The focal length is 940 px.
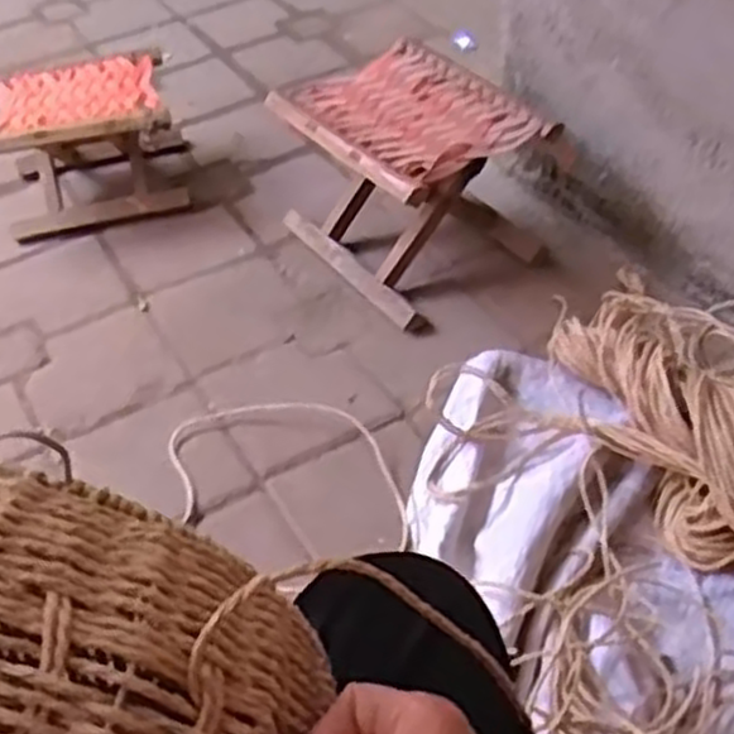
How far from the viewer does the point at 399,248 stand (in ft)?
4.392

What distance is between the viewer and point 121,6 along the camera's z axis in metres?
2.179

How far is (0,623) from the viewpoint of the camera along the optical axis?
1.032ft

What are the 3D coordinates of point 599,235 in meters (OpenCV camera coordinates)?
(0.352, -0.199, 1.427)

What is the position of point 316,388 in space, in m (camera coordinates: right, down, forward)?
(-0.067, 0.028, 1.244)

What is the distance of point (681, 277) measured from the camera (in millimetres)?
1316

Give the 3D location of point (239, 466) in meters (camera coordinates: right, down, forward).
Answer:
(-0.155, 0.122, 1.148)

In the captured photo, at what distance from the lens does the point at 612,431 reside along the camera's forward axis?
108.8cm

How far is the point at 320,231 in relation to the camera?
1448 mm

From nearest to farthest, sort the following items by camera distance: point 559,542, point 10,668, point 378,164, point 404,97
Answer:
point 10,668
point 559,542
point 378,164
point 404,97

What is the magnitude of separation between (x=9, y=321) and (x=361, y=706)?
1.156m

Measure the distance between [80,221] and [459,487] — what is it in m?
0.833

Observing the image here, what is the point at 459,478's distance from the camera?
3.534ft

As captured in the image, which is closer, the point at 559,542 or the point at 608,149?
the point at 559,542

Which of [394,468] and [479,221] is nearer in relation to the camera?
[394,468]

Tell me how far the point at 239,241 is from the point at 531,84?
0.512 metres

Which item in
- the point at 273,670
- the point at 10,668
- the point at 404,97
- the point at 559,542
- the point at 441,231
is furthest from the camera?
the point at 441,231

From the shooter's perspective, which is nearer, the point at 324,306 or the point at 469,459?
the point at 469,459

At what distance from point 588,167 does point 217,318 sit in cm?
58.9

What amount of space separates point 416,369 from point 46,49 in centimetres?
131.9

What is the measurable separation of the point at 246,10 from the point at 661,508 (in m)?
1.534

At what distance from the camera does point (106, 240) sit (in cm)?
149.3

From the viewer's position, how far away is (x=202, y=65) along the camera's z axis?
6.278ft
